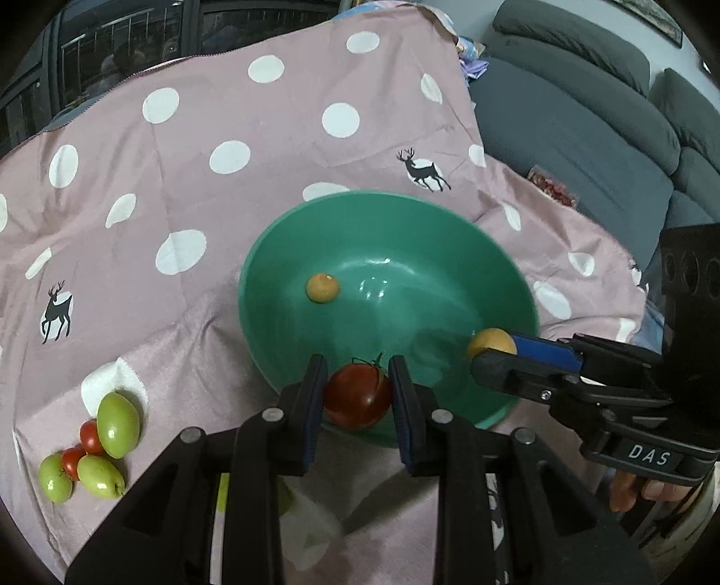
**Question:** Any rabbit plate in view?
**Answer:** No

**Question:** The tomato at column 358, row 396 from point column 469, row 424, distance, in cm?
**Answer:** About 4.6 centimeters

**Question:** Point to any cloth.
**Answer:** column 203, row 189

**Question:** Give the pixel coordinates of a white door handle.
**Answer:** Not in the image

